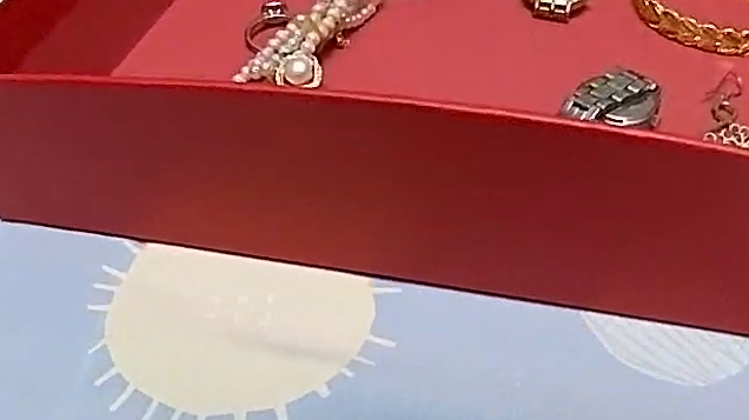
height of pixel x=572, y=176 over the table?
0.038 meters

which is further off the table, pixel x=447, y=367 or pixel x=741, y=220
pixel x=741, y=220

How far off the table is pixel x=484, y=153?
0.040 meters

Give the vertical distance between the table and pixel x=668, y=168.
0.043 meters

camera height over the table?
0.122 meters

